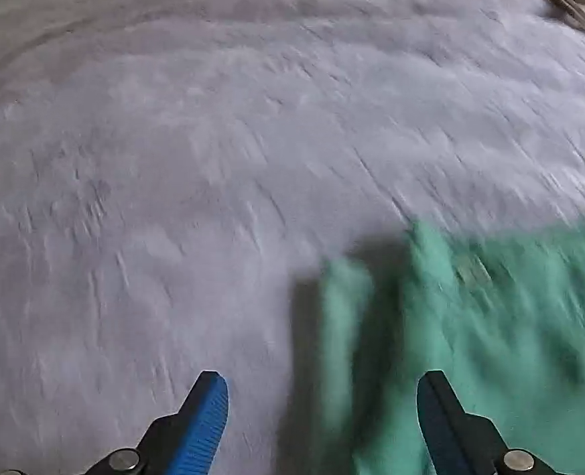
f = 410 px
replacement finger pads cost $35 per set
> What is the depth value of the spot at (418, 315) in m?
0.173 m
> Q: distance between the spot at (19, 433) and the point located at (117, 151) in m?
0.177 m
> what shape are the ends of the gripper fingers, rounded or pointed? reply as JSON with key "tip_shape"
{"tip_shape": "rounded"}
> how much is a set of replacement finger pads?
$35
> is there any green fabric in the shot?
yes, there is
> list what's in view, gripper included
green cloth, greyish-purple fabric surface, two black gripper fingers
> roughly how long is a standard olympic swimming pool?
An Olympic swimming pool is 50 metres long.
